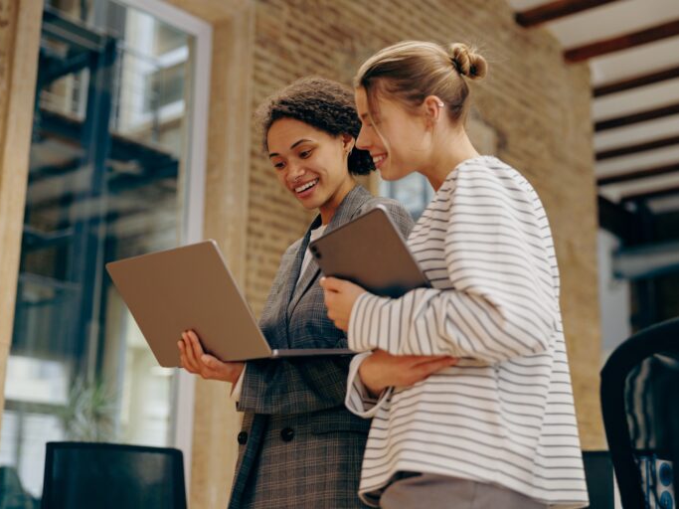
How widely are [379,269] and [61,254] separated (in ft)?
10.9

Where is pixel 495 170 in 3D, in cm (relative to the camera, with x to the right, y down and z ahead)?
(26, -14, 154)

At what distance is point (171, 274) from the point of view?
1876mm

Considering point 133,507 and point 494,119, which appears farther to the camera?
point 494,119

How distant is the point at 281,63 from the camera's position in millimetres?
5153

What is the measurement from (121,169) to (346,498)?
3392 mm

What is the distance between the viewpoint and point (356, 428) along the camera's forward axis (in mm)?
1784

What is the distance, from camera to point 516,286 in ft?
4.57

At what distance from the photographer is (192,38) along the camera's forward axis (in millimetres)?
5041

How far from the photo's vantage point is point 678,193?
39.7 feet

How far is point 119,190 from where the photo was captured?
4.83 m

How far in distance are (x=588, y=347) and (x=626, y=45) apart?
8.37 ft

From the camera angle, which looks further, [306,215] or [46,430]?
[306,215]

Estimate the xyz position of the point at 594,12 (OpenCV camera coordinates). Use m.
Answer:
(2.09, -1.99, 7.65)

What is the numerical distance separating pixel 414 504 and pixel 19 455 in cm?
326

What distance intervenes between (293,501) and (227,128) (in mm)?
3294

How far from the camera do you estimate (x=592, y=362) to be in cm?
769

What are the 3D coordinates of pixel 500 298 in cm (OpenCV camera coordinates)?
(24, 6, 137)

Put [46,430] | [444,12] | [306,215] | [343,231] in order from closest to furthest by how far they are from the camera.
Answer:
1. [343,231]
2. [46,430]
3. [306,215]
4. [444,12]

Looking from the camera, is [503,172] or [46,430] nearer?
[503,172]

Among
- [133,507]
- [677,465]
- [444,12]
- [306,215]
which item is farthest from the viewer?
[444,12]

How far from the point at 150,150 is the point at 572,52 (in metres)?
4.67

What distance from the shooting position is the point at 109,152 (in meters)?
4.78
